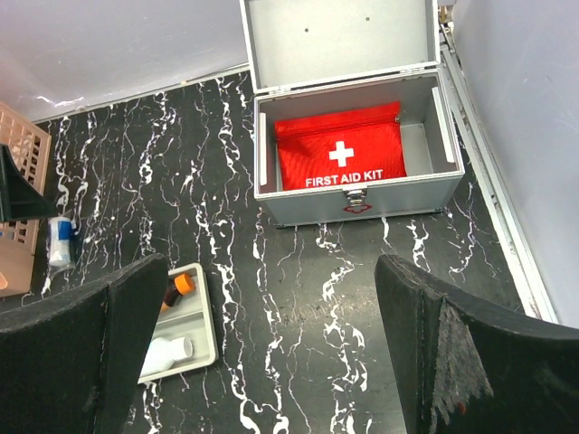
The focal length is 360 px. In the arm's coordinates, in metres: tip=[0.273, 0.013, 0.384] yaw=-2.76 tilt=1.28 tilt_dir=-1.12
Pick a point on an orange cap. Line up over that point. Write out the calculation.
Orange cap: at (184, 282)
Where the gripper would land: (339, 333)
Error right in the image ≈ -0.216 m
Error up in the image ≈ 0.073 m
Image right, in the arm's axes = (cos(yaw), sin(yaw)) = (cos(-2.76), sin(-2.76)) = (-0.928, -0.372)
Image up, in the arm's axes = (-sin(yaw), cos(yaw)) = (0.372, -0.928)
Move = error right × image right + error up × image up = -0.216 × (-0.928, -0.372) + 0.073 × (0.372, -0.928) = (0.228, 0.013) m
Goal = tip + move = (0.273, 0.013) + (0.228, 0.013) = (0.501, 0.026) m
Distance to move = √(0.228² + 0.013²) = 0.228 m
Lined up already (within 0.02 m)? 0.228 ≥ 0.02, so no
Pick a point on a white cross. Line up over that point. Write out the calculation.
White cross: at (340, 154)
Where the gripper would land: (339, 333)
Error right in the image ≈ 0.021 m
Error up in the image ≈ 0.247 m
Image right, in the arm's axes = (cos(yaw), sin(yaw)) = (cos(-2.76), sin(-2.76)) = (-0.928, -0.372)
Image up, in the arm's axes = (-sin(yaw), cos(yaw)) = (0.372, -0.928)
Move = error right × image right + error up × image up = 0.021 × (-0.928, -0.372) + 0.247 × (0.372, -0.928) = (0.072, -0.237) m
Goal = tip + move = (0.273, 0.013) + (0.072, -0.237) = (0.345, -0.224) m
Distance to move = √(0.072² + (-0.237)²) = 0.248 m
Lined up already (within 0.02 m)? 0.248 ≥ 0.02, so no
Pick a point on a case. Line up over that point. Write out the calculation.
Case: at (327, 56)
Where the gripper would land: (339, 333)
Error right in the image ≈ 0.015 m (as if seen from straight overhead; perspective puts the point's pixel left of the landing spot)
Error up in the image ≈ 0.370 m
Image right, in the arm's axes = (cos(yaw), sin(yaw)) = (cos(-2.76), sin(-2.76)) = (-0.928, -0.372)
Image up, in the arm's axes = (-sin(yaw), cos(yaw)) = (0.372, -0.928)
Move = error right × image right + error up × image up = 0.015 × (-0.928, -0.372) + 0.370 × (0.372, -0.928) = (0.124, -0.349) m
Goal = tip + move = (0.273, 0.013) + (0.124, -0.349) = (0.397, -0.336) m
Distance to move = √(0.124² + (-0.349)²) = 0.370 m
Lined up already (within 0.02 m)? 0.370 ≥ 0.02, so no
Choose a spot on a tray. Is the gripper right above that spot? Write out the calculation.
Tray: at (190, 320)
Where the gripper would land: (339, 333)
Error right in the image ≈ -0.220 m
Error up in the image ≈ 0.024 m
Image right, in the arm's axes = (cos(yaw), sin(yaw)) = (cos(-2.76), sin(-2.76)) = (-0.928, -0.372)
Image up, in the arm's axes = (-sin(yaw), cos(yaw)) = (0.372, -0.928)
Move = error right × image right + error up × image up = -0.220 × (-0.928, -0.372) + 0.024 × (0.372, -0.928) = (0.213, 0.060) m
Goal = tip + move = (0.273, 0.013) + (0.213, 0.060) = (0.486, 0.073) m
Distance to move = √(0.213² + 0.060²) = 0.221 m
Lined up (within 0.02 m)? 0.221 ≥ 0.02, so no
